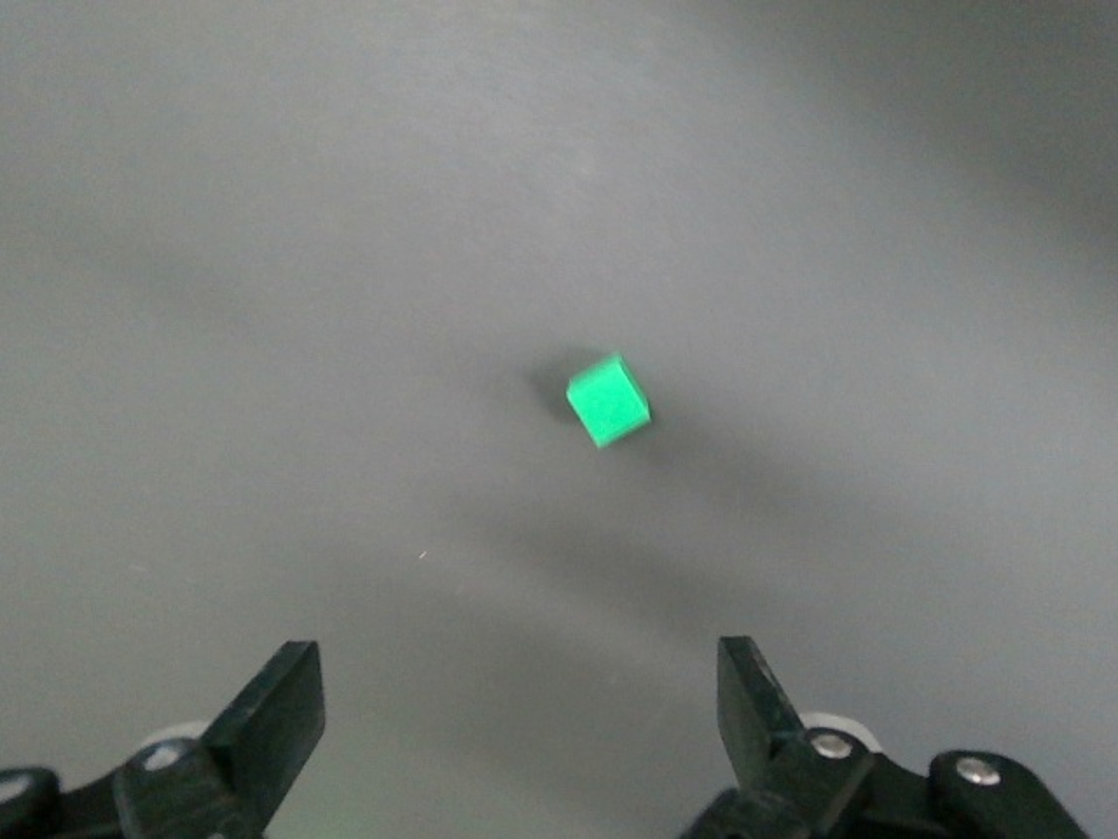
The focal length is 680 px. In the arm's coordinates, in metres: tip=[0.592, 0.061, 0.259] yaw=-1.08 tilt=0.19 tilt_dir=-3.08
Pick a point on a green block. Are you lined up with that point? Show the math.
Green block: pixel (607, 401)
Where the gripper would land: (580, 418)
Error right in the picture ≈ 0.017 m
Error up in the picture ≈ 0.015 m
Picture right, in the arm's axes = (cos(yaw), sin(yaw)) = (cos(-1.08), sin(-1.08)) = (0.471, -0.882)
Picture up, in the arm's axes = (-sin(yaw), cos(yaw)) = (0.882, 0.471)
Move = error right × picture right + error up × picture up = 0.017 × (0.471, -0.882) + 0.015 × (0.882, 0.471) = (0.021, -0.008) m
Target = tip + move = (0.592, 0.061) + (0.021, -0.008) = (0.613, 0.053) m
Distance to move = √(0.021² + (-0.008)²) = 0.022 m
Lined up (within 0.02 m)? 0.022 ≥ 0.02, so no
